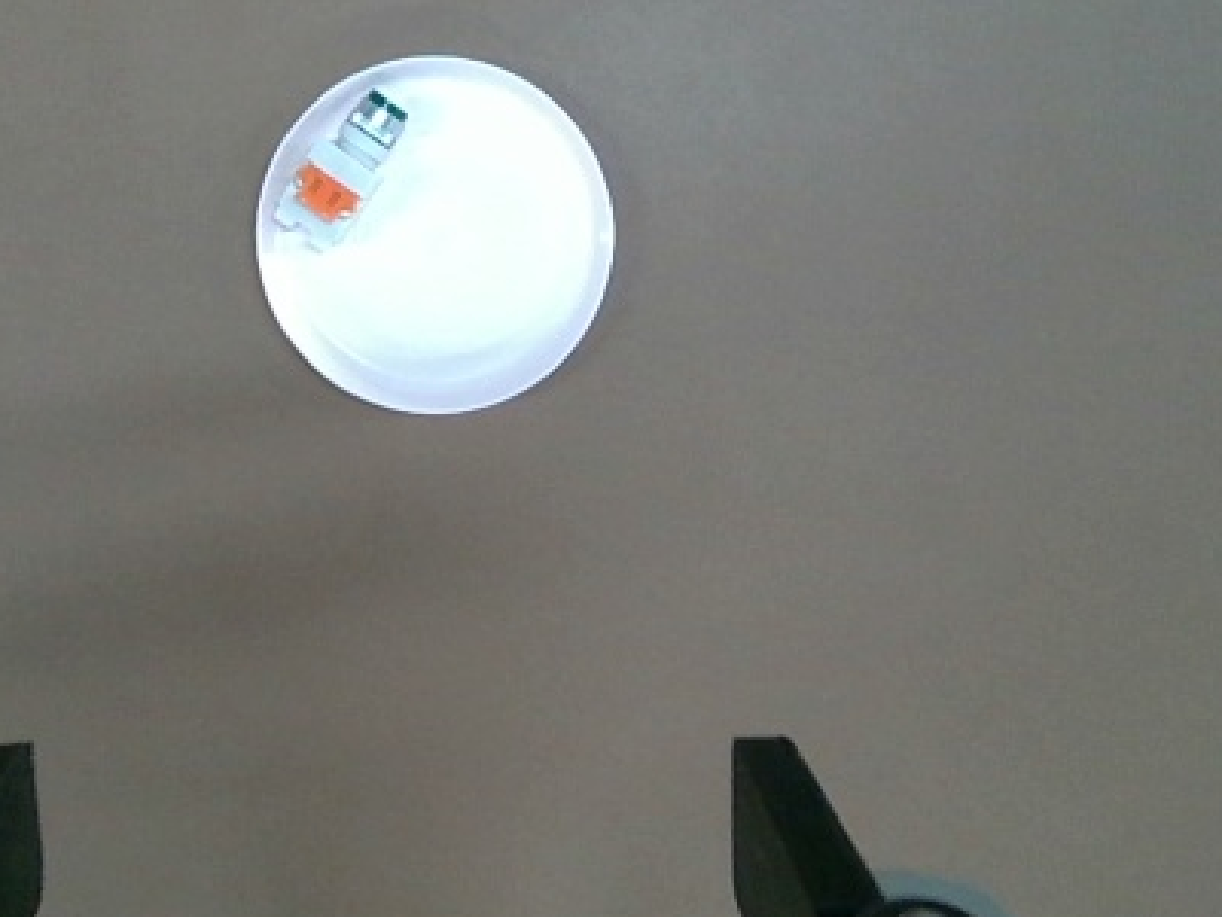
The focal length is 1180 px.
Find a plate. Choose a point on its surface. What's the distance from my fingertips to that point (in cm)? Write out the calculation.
Where the fingertips would meet: pixel (386, 762), depth ≈ 16.4 cm
Plate: pixel (461, 290), depth ≈ 62.9 cm
Ahead = object depth − fingertip depth = 62.9 − 16.4 = 46.5 cm
Right of the fingertips ≈ 0.9 cm
Down from the fingertips ≈ -8.2 cm
Total distance = √(ahead² + right² + down²) = √(46.5² + 0.9² + (-8.2)²) = 47.2 cm
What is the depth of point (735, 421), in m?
0.64
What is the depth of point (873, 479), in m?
0.64
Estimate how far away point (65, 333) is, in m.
0.64
